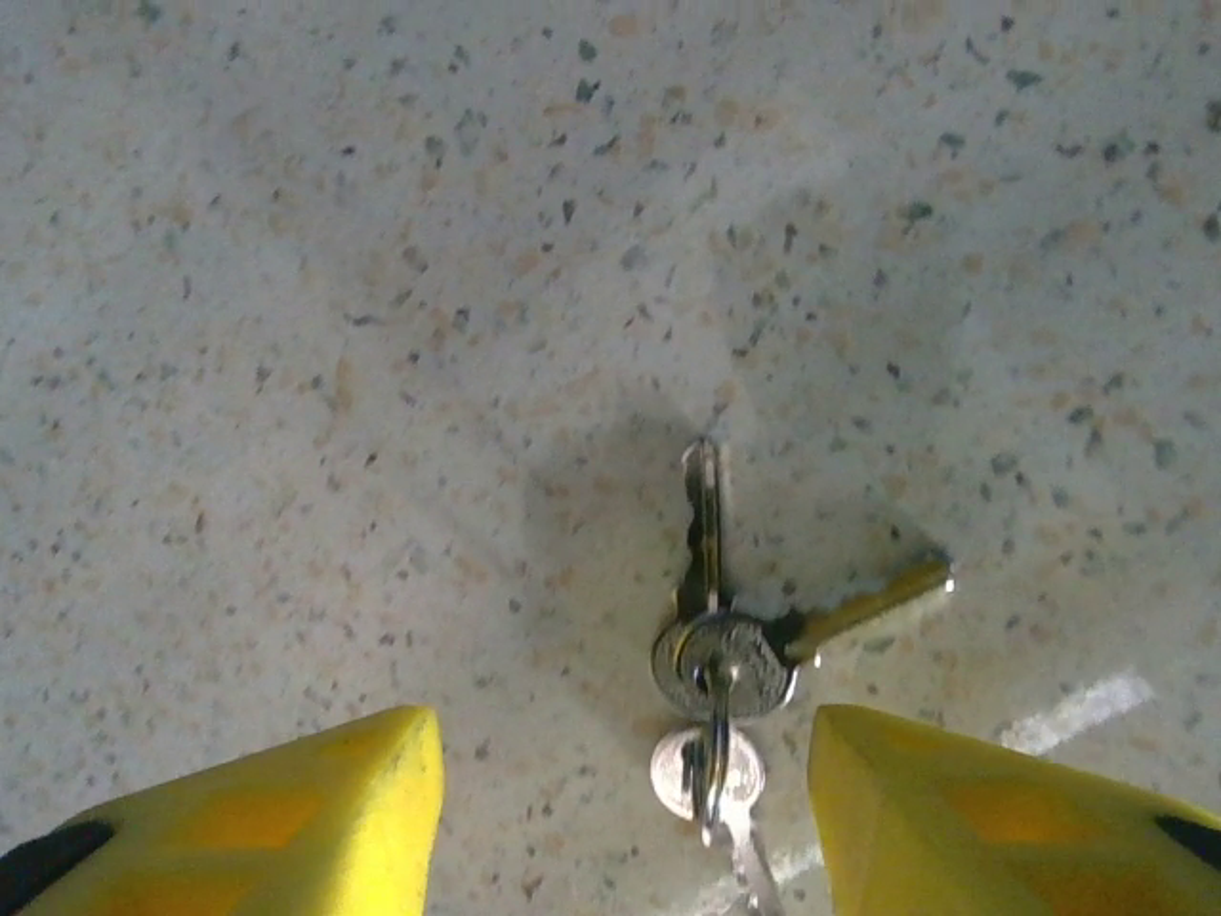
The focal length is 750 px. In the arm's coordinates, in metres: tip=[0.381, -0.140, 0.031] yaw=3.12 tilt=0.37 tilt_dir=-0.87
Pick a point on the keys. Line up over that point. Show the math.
Keys: pixel (725, 645)
Going straight down, the gripper lands at: (653, 679)
Error right in the image ≈ 0.011 m
Error up in the image ≈ 0.007 m
Image right, in the arm's axes = (cos(yaw), sin(yaw)) = (cos(3.12), sin(3.12)) = (-1.000, 0.022)
Image up, in the arm's axes = (-sin(yaw), cos(yaw)) = (-0.022, -1.000)
Move = error right × image right + error up × image up = 0.011 × (-1.000, 0.022) + 0.007 × (-0.022, -1.000) = (-0.011, -0.007) m
Goal = tip + move = (0.381, -0.140) + (-0.011, -0.007) = (0.370, -0.147) m
Length of the move = √((-0.011)² + (-0.007)²) = 0.013 m
Lined up already (within 0.02 m)? 0.013 < 0.02, so yes
